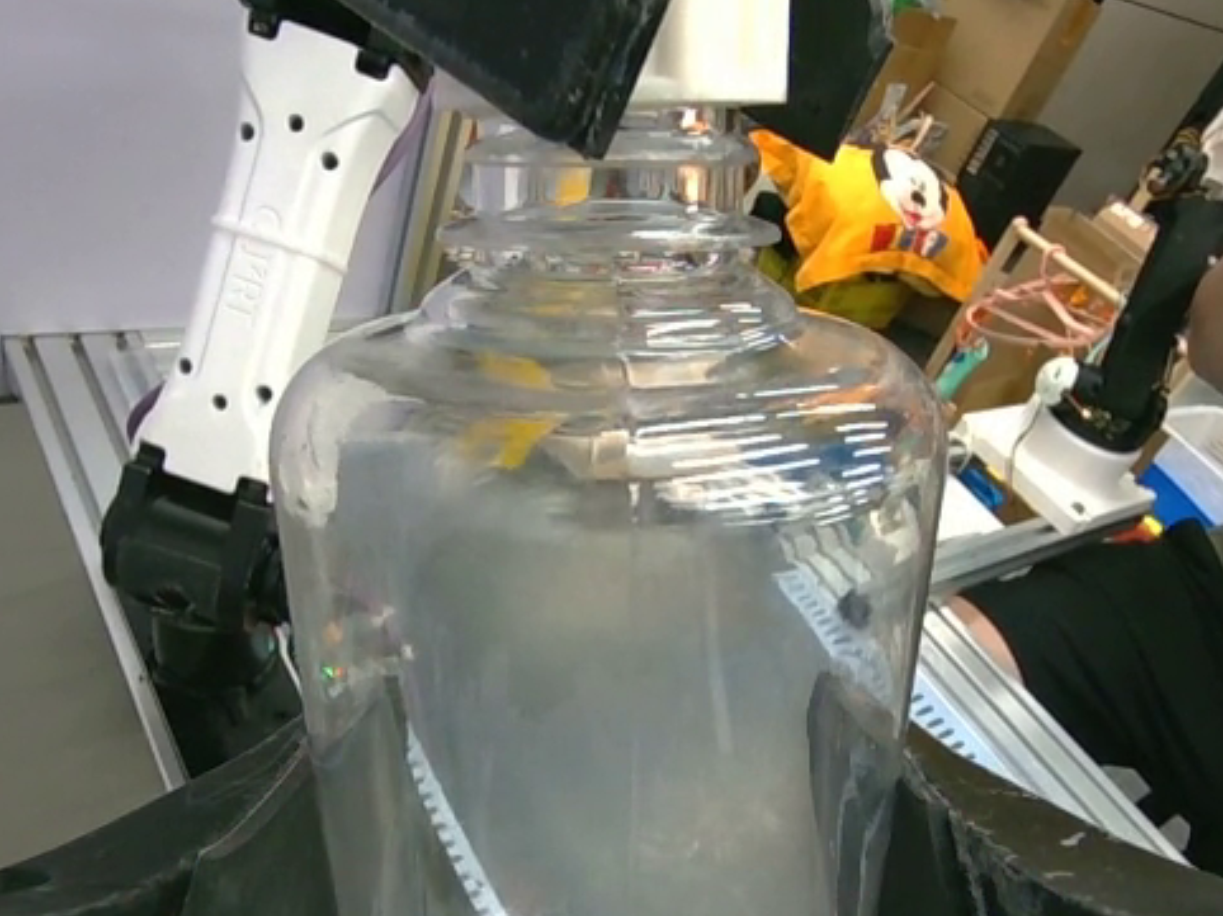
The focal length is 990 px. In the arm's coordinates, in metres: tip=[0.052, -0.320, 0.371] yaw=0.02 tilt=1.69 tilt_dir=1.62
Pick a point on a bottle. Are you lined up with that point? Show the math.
Bottle: at (605, 501)
Where the gripper would land, going straight down: (605, 695)
Gap right in the picture ≈ -0.018 m
Gap up in the picture ≈ -0.040 m, ignoring height (the point only appears above the landing spot because of the viewpoint)
Picture right, in the arm's axes = (cos(yaw), sin(yaw)) = (cos(0.02), sin(0.02)) = (1.000, 0.020)
Picture up, in the arm's axes = (-sin(yaw), cos(yaw)) = (-0.020, 1.000)
Move = gap right · picture right + gap up · picture up = -0.018 · (1.000, 0.020) + (-0.040) · (-0.020, 1.000) = (-0.017, -0.040) m
Goal = tip + move = (0.052, -0.320) + (-0.017, -0.040) = (0.035, -0.360) m
Distance to move = √((-0.017)² + (-0.040)²) = 0.043 m
Lined up (within 0.02 m)? 0.043 ≥ 0.02, so no
